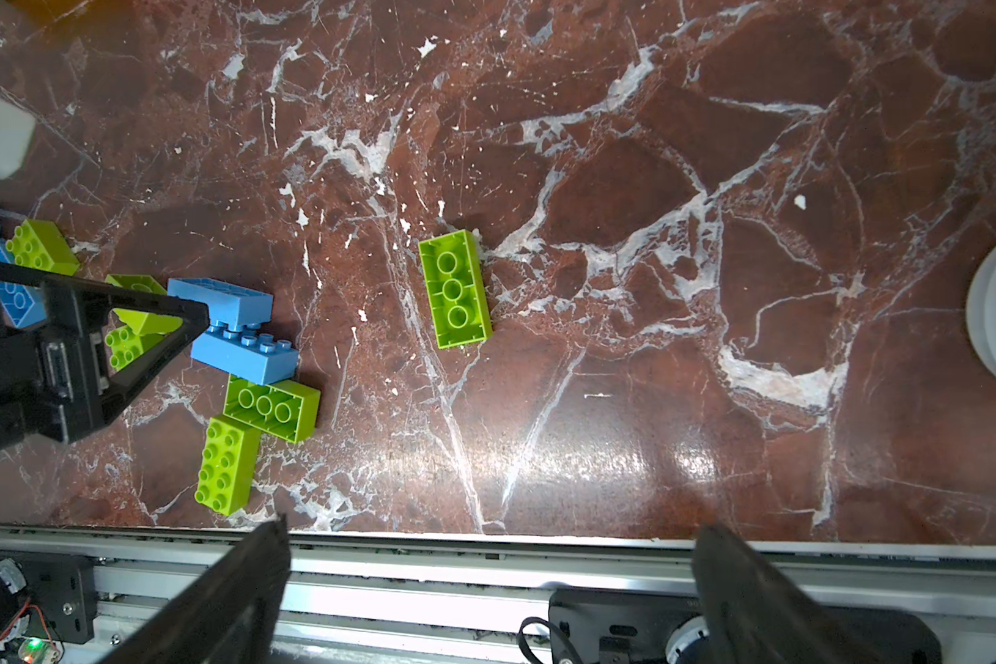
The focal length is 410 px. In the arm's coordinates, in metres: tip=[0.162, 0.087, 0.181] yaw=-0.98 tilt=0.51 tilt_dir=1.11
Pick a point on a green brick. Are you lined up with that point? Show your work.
Green brick: pixel (453, 281)
Where the gripper would land: (555, 382)
Error right in the picture ≈ -0.062 m
Error up in the picture ≈ 0.061 m
Picture right, in the arm's axes = (cos(yaw), sin(yaw)) = (cos(-0.98), sin(-0.98)) = (0.557, -0.830)
Picture up, in the arm's axes = (-sin(yaw), cos(yaw)) = (0.830, 0.557)
Move = error right × picture right + error up × picture up = -0.062 × (0.557, -0.830) + 0.061 × (0.830, 0.557) = (0.016, 0.085) m
New position = tip + move = (0.162, 0.087) + (0.016, 0.085) = (0.178, 0.172) m
Distance to move = √(0.016² + 0.085²) = 0.086 m
Lined up (within 0.02 m)? 0.086 ≥ 0.02, so no
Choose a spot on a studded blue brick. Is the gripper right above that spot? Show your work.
Studded blue brick: pixel (254, 357)
Where the gripper would land: (555, 382)
Error right in the picture ≈ -0.199 m
Error up in the picture ≈ 0.013 m
Picture right, in the arm's axes = (cos(yaw), sin(yaw)) = (cos(-0.98), sin(-0.98)) = (0.557, -0.830)
Picture up, in the arm's axes = (-sin(yaw), cos(yaw)) = (0.830, 0.557)
Move = error right × picture right + error up × picture up = -0.199 × (0.557, -0.830) + 0.013 × (0.830, 0.557) = (-0.100, 0.172) m
New position = tip + move = (0.162, 0.087) + (-0.100, 0.172) = (0.062, 0.259) m
Distance to move = √((-0.100)² + 0.172²) = 0.199 m
Lined up (within 0.02 m)? 0.199 ≥ 0.02, so no
